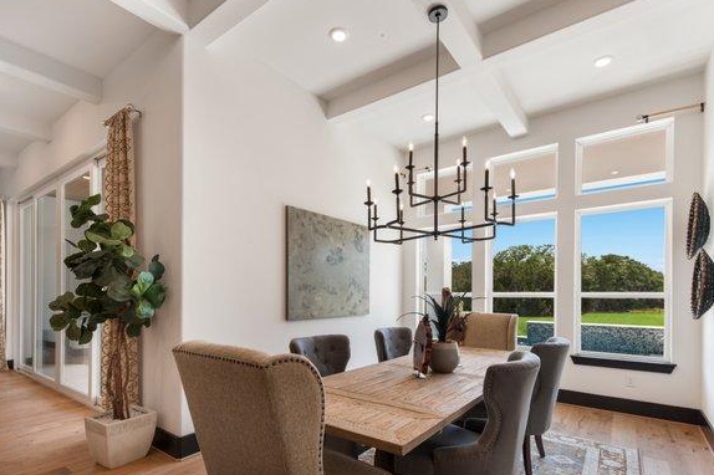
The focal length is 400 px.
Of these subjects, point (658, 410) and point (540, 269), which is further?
point (540, 269)

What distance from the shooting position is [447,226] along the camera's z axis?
567cm

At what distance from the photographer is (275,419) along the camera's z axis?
1325 mm

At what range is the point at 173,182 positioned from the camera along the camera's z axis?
3165 millimetres

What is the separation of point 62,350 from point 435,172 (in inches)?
196

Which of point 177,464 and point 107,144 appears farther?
point 107,144

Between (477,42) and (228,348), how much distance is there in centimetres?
296

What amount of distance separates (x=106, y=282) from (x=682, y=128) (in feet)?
17.2

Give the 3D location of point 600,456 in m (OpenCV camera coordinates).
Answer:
(1.86, 1.68, 3.08)

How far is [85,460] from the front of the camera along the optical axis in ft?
9.98

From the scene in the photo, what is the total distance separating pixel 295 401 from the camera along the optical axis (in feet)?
4.39

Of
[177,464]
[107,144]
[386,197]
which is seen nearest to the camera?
[177,464]

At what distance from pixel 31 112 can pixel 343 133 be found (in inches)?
148

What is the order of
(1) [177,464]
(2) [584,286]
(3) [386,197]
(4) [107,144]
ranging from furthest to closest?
(3) [386,197], (2) [584,286], (4) [107,144], (1) [177,464]

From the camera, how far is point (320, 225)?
434cm

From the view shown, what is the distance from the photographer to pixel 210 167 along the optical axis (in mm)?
3307

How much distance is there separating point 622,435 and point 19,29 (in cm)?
611

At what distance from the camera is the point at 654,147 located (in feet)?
13.9

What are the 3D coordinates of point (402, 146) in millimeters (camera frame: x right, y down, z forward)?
(667, -1344, 5880)

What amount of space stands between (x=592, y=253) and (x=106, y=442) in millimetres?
4900

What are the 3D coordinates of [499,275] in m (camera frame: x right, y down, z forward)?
(1.83, 0.49, 5.16)

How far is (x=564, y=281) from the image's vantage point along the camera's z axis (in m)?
4.53

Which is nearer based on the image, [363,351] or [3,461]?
[3,461]
